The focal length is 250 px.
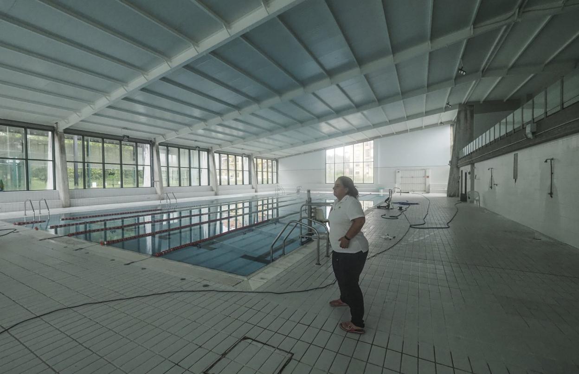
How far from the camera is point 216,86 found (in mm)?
10477

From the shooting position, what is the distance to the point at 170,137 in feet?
55.1

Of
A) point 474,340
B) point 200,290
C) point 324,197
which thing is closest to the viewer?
point 474,340

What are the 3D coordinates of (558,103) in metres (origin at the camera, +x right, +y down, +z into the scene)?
(5.71, -1.78, 5.34)

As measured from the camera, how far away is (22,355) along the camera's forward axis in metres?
1.97

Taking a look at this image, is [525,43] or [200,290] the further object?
[525,43]

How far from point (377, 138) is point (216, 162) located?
1600 cm

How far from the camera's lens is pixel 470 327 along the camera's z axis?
2.24 metres

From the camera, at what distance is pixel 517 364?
179cm

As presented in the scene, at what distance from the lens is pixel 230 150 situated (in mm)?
24516

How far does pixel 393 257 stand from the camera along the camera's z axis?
435 centimetres

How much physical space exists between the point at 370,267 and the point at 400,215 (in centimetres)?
611

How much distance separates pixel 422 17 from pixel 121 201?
17544mm

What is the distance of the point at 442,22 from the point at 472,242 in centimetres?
682

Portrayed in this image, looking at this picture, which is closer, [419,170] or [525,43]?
[525,43]

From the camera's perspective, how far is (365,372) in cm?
173

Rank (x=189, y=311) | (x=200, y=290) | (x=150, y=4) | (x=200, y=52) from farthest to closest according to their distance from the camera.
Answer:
1. (x=200, y=52)
2. (x=150, y=4)
3. (x=200, y=290)
4. (x=189, y=311)

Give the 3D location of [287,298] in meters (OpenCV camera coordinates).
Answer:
(-0.02, 1.25, 2.84)

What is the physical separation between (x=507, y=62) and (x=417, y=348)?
44.4 ft

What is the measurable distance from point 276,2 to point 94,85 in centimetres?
782

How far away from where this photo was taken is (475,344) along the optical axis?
6.57 ft

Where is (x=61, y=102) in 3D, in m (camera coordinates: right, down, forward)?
(-9.74, -3.59, 10.73)

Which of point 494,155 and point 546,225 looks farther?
point 494,155
